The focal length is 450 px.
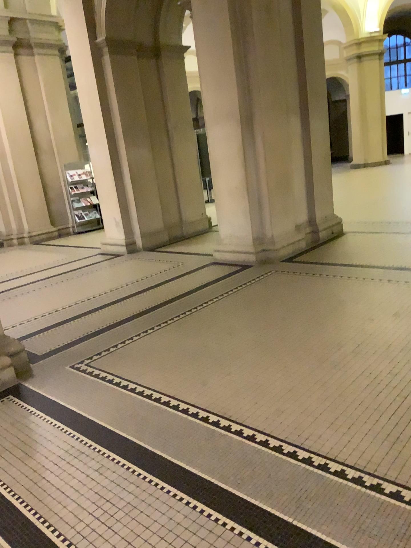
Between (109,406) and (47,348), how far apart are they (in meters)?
1.28

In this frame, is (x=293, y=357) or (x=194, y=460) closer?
(x=194, y=460)

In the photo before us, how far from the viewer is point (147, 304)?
15.0ft

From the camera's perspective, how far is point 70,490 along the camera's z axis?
207cm

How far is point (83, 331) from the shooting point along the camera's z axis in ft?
13.3

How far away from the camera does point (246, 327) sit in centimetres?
368

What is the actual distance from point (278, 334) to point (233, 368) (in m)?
0.60

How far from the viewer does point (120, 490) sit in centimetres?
203

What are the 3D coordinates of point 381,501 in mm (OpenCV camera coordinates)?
(688, 908, 1771)

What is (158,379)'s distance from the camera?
9.92 ft

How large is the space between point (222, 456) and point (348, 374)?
99cm

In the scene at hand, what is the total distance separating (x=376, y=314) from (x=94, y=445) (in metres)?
2.34

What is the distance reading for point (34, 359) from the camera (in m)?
3.59

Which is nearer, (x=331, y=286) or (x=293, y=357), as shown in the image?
(x=293, y=357)

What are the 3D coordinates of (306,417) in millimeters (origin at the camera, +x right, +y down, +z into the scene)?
(528, 777, 2363)

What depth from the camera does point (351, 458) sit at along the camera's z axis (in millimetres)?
2029

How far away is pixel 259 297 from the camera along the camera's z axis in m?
4.33

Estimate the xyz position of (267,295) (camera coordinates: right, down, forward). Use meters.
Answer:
(0.60, 0.26, 4.35)

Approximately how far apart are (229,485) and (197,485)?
0.14 meters

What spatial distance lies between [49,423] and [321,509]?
1.61m

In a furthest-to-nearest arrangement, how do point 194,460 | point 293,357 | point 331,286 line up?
point 331,286 → point 293,357 → point 194,460

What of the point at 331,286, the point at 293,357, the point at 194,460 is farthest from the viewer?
the point at 331,286
